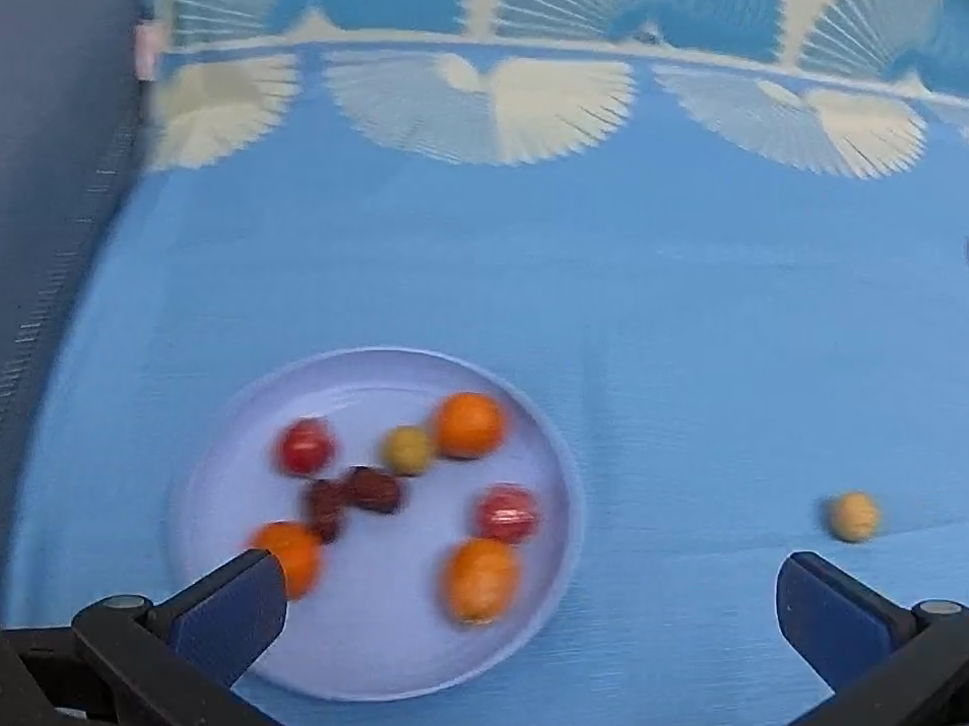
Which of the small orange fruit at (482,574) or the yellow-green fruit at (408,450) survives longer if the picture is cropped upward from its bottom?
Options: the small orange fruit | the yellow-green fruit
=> the yellow-green fruit
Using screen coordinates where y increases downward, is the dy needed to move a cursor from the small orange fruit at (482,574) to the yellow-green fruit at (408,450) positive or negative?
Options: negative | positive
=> negative
